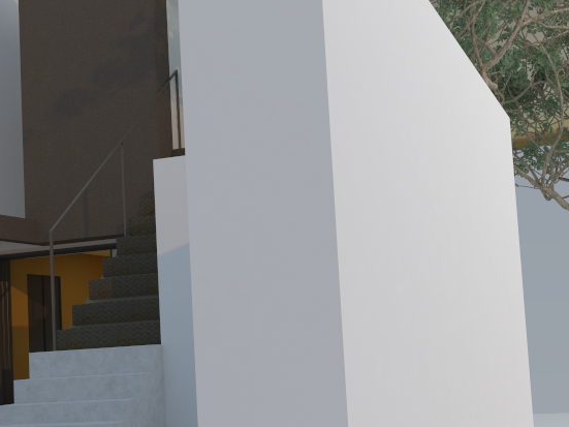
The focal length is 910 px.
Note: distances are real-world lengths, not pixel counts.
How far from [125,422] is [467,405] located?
131 inches

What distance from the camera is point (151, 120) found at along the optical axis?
10.2 meters

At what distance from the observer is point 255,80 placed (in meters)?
2.86

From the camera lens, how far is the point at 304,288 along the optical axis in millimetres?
2720

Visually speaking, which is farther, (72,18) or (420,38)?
(72,18)

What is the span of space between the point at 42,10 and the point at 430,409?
8.63m

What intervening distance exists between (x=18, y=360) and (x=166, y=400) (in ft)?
16.6

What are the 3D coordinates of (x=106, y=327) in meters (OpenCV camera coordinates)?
(-1.50, 0.97, 7.85)

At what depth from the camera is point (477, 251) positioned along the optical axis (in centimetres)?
492

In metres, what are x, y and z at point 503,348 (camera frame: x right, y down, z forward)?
(1.33, 0.82, 5.44)

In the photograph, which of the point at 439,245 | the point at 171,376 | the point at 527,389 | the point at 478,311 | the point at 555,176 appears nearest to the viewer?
the point at 439,245

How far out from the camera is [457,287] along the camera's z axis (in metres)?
4.32

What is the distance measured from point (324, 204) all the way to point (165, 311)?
4.92 m

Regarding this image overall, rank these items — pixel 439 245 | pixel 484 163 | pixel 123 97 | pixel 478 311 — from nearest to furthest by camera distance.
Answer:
pixel 439 245
pixel 478 311
pixel 484 163
pixel 123 97

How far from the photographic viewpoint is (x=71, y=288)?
1301 cm

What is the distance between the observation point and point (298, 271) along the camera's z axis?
2.73 meters

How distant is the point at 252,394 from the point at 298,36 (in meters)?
1.09

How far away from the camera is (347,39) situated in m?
3.01

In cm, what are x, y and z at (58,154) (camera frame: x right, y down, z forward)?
(-254, -66, 1060)

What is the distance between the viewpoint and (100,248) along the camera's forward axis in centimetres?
1115

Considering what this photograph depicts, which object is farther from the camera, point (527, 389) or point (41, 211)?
point (41, 211)

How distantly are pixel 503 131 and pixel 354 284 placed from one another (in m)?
3.86

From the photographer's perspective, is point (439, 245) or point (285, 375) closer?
point (285, 375)
